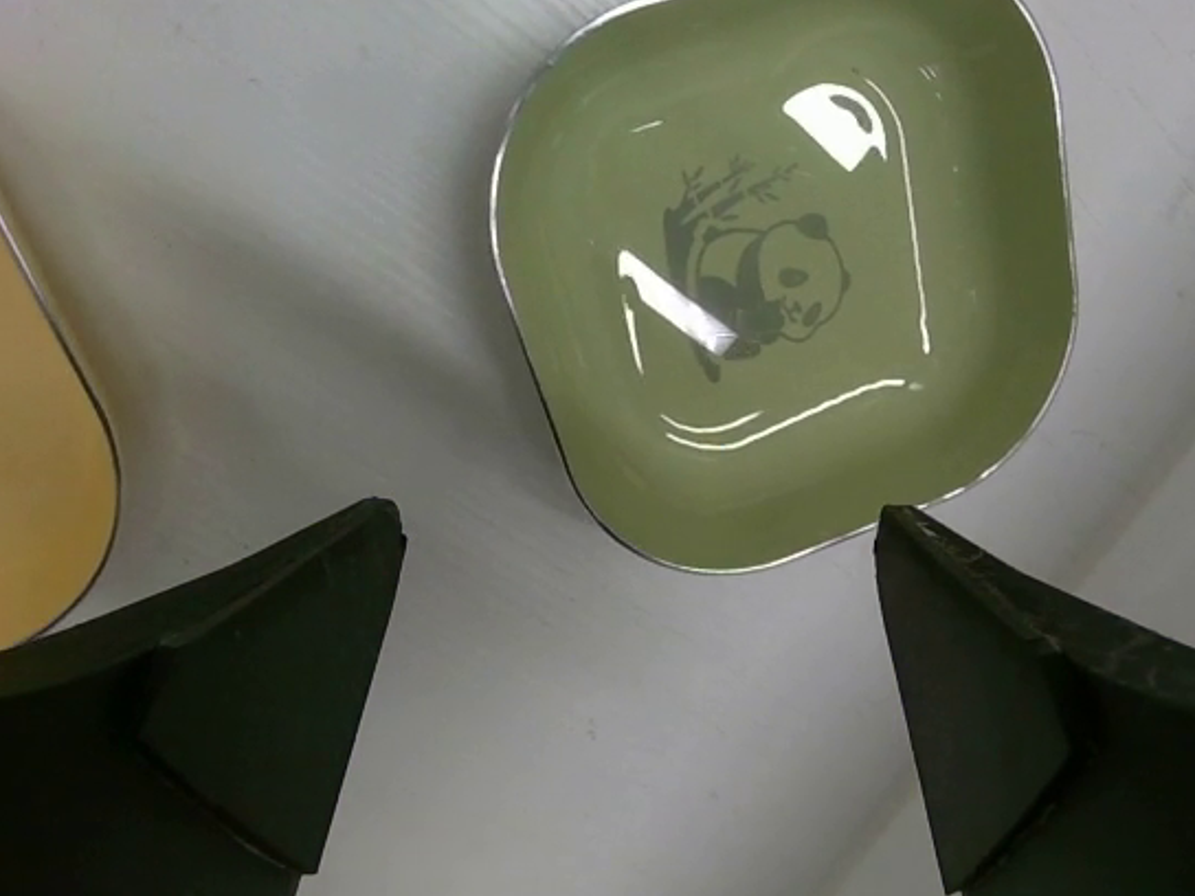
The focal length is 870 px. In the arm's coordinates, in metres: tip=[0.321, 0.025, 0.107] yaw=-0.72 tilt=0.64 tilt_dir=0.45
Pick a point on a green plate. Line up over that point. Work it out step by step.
Green plate: pixel (780, 225)
Where the gripper would land: (567, 412)
Gap right in the picture ≈ 0.064 m
Gap up in the picture ≈ 0.042 m
Picture right, in the arm's axes = (cos(yaw), sin(yaw)) = (cos(-0.72), sin(-0.72)) = (0.752, -0.659)
Picture up, in the arm's axes = (-sin(yaw), cos(yaw)) = (0.659, 0.752)
Move = gap right × picture right + gap up × picture up = 0.064 × (0.752, -0.659) + 0.042 × (0.659, 0.752) = (0.076, -0.011) m
Goal = tip + move = (0.321, 0.025) + (0.076, -0.011) = (0.397, 0.014) m
Length of the move = √(0.076² + (-0.011)²) = 0.077 m
Lined up before moving (within 0.02 m)? 0.077 ≥ 0.02, so no
